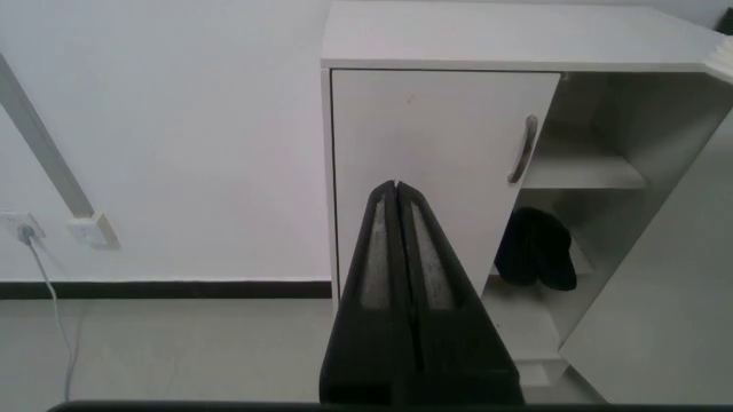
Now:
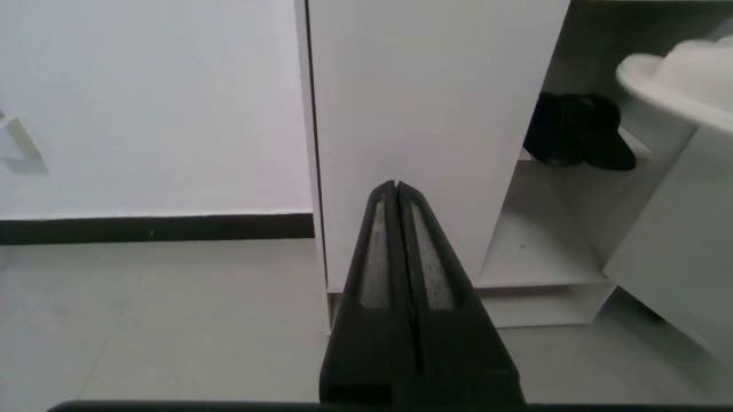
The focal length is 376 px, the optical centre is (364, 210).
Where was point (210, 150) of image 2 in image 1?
[250, 237]
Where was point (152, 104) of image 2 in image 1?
[208, 207]
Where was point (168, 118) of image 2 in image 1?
[220, 216]
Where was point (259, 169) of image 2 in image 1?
[288, 250]
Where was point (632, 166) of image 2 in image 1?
[574, 287]
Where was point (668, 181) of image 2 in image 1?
[600, 301]
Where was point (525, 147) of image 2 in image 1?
[496, 265]
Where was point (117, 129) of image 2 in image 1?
[179, 223]
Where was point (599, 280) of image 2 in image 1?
[556, 358]
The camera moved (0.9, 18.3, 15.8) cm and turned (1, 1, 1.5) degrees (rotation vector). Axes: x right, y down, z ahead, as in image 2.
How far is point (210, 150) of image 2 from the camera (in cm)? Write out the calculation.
Same point in image 1: (250, 237)
Lens distortion: small
Without the rotation = (250, 237) rotated by (-1, -1, -1.5) degrees = (243, 247)
Parallax in y = 247 - 150 = 97 px
Pixels from centre = 247 - 210 = 37 px
Depth = (focal length * move down - pixels from centre * move ahead) / parallax = (376 * 18.3 - 37 * 15.8) / 97 = (6880.8 - 584.6) / 97 = 6296.2 / 97 = 64.9 cm
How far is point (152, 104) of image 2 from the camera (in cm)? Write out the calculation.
Same point in image 1: (208, 207)
Lens distortion: small
Without the rotation = (208, 207) rotated by (-1, -1, -1.5) degrees = (200, 218)
Parallax in y = 218 - 104 = 114 px
Pixels from centre = 218 - 210 = 8 px
Depth = (focal length * move down - pixels from centre * move ahead) / parallax = (376 * 18.3 - 8 * 15.8) / 114 = (6880.8 - 126.4) / 114 = 6754.4 / 114 = 59.2 cm
